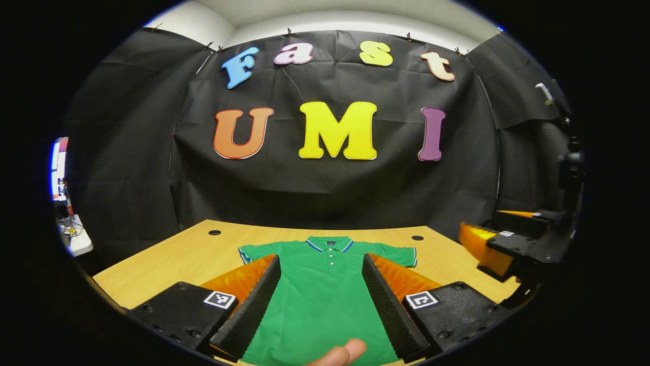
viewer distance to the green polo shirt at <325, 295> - 25.7 cm.
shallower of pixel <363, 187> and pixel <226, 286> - Pixel <226, 286>.
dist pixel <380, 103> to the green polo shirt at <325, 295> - 80.4 cm.
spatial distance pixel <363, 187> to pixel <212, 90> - 102.1 cm.
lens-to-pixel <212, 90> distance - 61.4 cm.
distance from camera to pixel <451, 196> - 65.3 cm.
